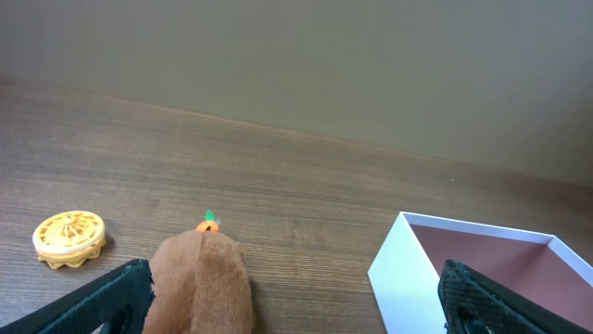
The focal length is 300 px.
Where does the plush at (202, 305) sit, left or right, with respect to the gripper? left
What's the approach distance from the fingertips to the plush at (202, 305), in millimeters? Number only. 55
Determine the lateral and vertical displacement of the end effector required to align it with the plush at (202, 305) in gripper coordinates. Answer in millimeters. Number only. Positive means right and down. -57, 82
